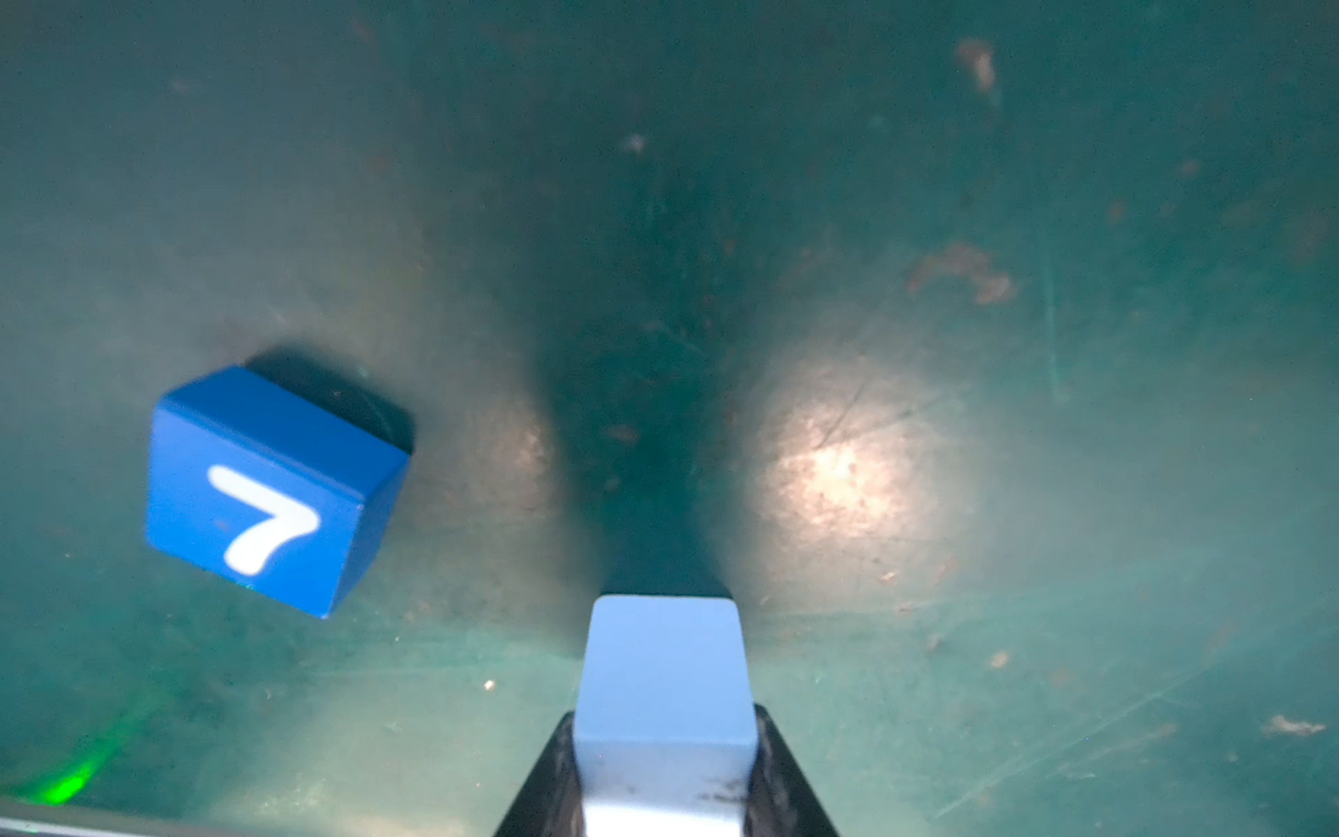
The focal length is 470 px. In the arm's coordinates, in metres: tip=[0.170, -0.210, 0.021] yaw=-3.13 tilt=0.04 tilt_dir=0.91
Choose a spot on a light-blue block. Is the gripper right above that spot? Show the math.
Light-blue block: pixel (663, 667)
Where the gripper would land: (655, 734)
Gap right in the image ≈ 0.001 m
Gap up in the image ≈ 0.018 m
Image right, in the arm's axes = (cos(yaw), sin(yaw)) = (cos(-3.13), sin(-3.13)) = (-1.000, -0.012)
Image up, in the arm's axes = (-sin(yaw), cos(yaw)) = (0.012, -1.000)
Move = gap right * image right + gap up * image up = 0.001 * (-1.000, -0.012) + 0.018 * (0.012, -1.000) = (-0.001, -0.018) m
Target = tip + move = (0.170, -0.210) + (-0.001, -0.018) = (0.169, -0.228) m
Distance to move = sqrt((-0.001)^2 + (-0.018)^2) = 0.018 m
Lined up (within 0.02 m)? 0.018 < 0.02, so yes
